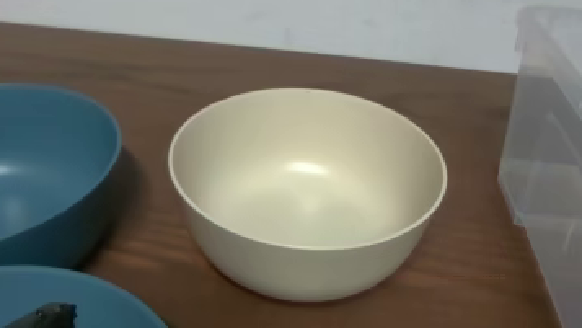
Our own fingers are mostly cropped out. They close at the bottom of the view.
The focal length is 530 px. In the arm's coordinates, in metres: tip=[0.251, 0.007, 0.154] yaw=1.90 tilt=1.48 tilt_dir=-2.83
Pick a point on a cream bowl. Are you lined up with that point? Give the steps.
Cream bowl: at (308, 173)
Spot straight below the gripper: below the image
Offset right in the image ≈ 0.007 m
Offset up in the image ≈ 0.256 m
Image right, in the arm's axes = (cos(yaw), sin(yaw)) = (cos(1.90), sin(1.90)) = (-0.323, 0.946)
Image up, in the arm's axes = (-sin(yaw), cos(yaw)) = (-0.946, -0.323)
Move = offset right × image right + offset up × image up = 0.007 × (-0.323, 0.946) + 0.256 × (-0.946, -0.323) = (-0.244, -0.076) m
Goal = tip + move = (0.251, 0.007) + (-0.244, -0.076) = (0.007, -0.069) m
Length of the move = √((-0.244)² + (-0.076)²) = 0.256 m
Lined up (within 0.02 m)? 0.256 ≥ 0.02, so no
